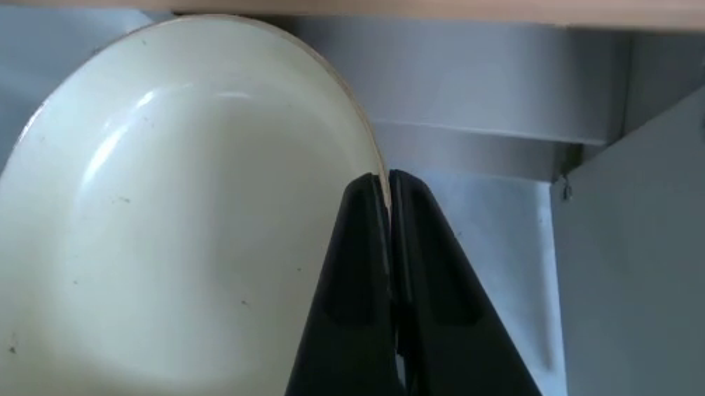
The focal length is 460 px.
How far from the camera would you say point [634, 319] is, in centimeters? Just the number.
46.3
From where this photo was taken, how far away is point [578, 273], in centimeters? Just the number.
66.5
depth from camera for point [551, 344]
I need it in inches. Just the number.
35.0
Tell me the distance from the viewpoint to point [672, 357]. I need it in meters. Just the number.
0.384
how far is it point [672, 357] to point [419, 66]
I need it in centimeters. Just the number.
41.3
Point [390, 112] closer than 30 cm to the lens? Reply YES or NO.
NO
